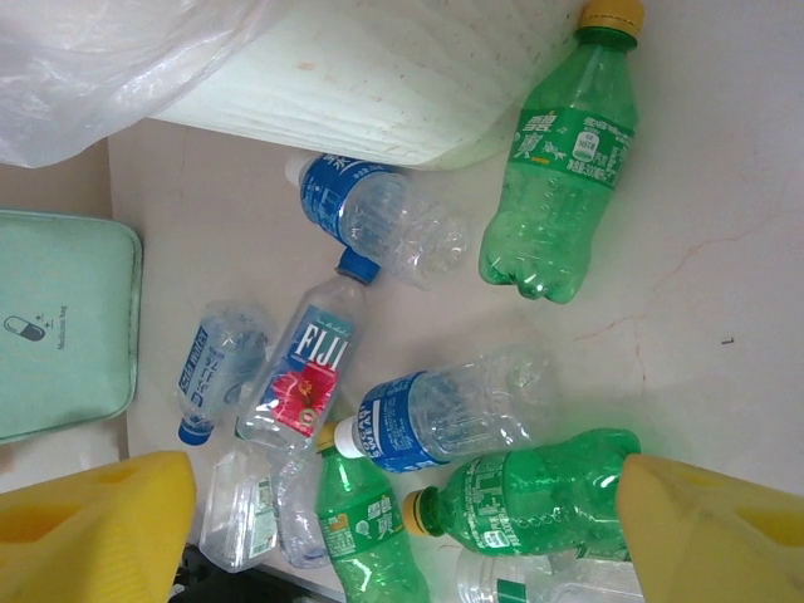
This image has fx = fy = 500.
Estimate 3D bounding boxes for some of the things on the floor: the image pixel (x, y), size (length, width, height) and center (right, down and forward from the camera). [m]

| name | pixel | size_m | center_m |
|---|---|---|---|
| clear plastic bottle | [506, 397] | [0.153, 0.056, 0.063] | [0.022, 0.075, 0.331] |
| clear bottle blue label | [300, 390] | [0.085, 0.033, 0.084] | [-0.052, 0.049, 0.372] |

